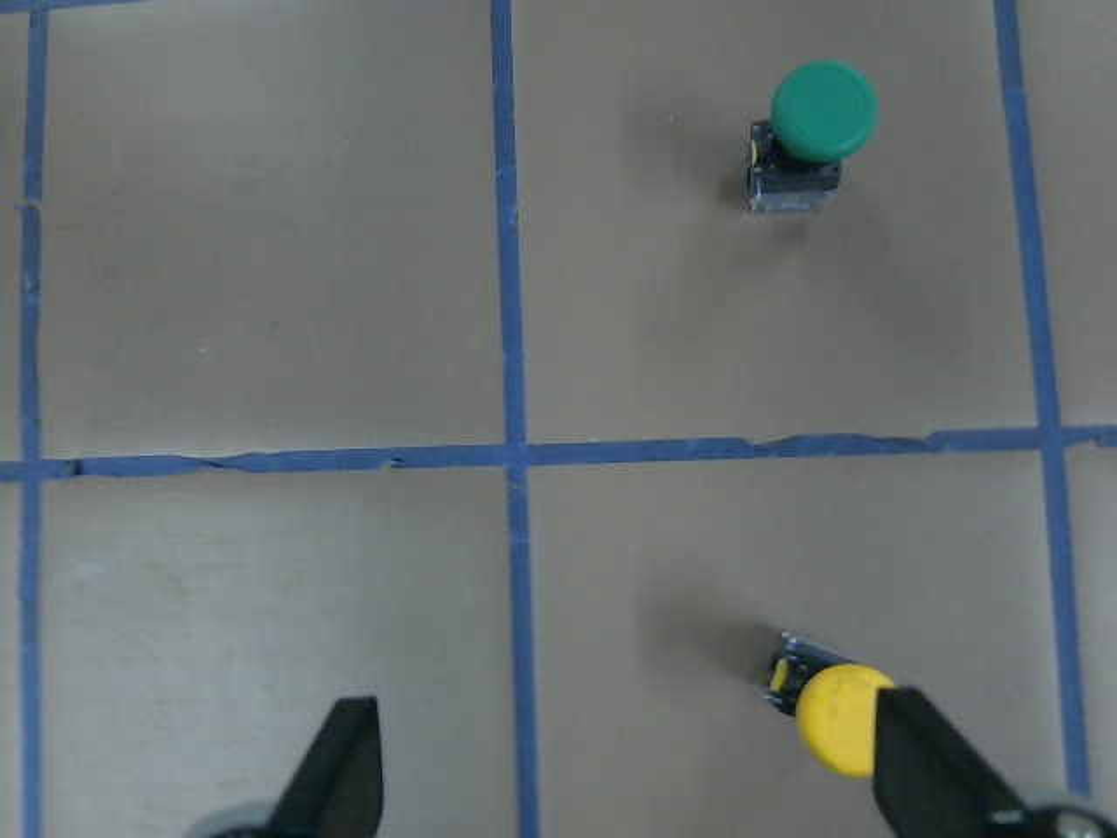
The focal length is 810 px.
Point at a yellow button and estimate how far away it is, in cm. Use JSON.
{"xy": [835, 711], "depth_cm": 28.0}
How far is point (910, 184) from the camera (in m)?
0.364
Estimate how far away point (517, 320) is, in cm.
37.5
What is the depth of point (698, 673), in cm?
36.0
